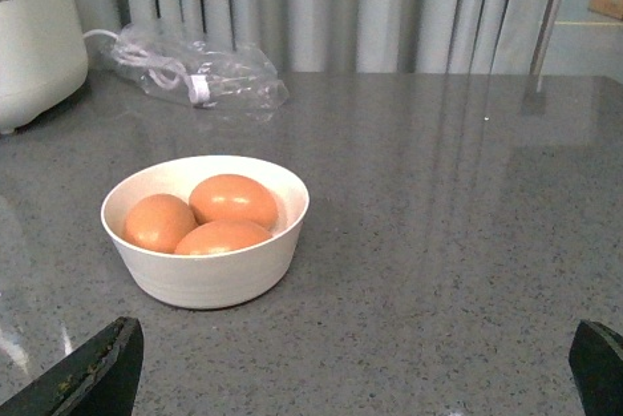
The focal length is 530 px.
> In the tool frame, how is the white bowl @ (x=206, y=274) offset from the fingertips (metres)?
Using the gripper's own axes, the move from the fingertips to the white bowl @ (x=206, y=274) is 0.058 m left, 0.090 m down and 0.142 m forward.
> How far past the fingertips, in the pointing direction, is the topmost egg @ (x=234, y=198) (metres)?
0.216 m in the pointing direction.
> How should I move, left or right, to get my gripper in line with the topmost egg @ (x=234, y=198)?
I'd say left.
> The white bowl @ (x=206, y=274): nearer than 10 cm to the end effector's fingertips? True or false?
False.
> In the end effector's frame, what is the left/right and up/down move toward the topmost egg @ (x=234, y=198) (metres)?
The gripper should go 0.053 m left and 0.086 m down.
